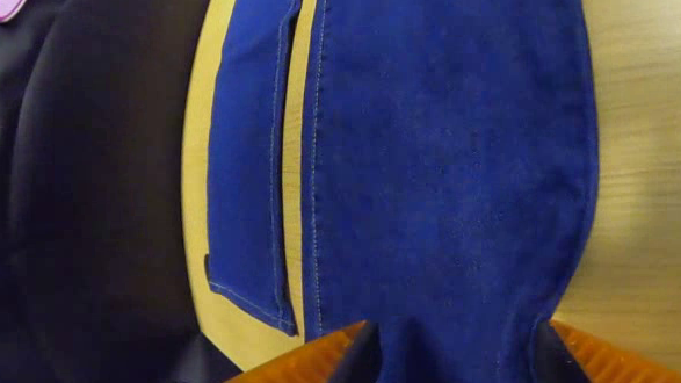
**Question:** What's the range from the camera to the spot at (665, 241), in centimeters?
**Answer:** 9.3 cm

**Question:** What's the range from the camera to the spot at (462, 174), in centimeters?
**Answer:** 15.6 cm

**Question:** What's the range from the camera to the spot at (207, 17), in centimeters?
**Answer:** 50.6 cm

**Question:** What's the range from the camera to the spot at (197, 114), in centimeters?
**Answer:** 47.6 cm

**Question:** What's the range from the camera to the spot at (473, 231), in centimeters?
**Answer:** 15.2 cm

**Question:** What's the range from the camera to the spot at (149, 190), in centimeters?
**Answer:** 49.7 cm

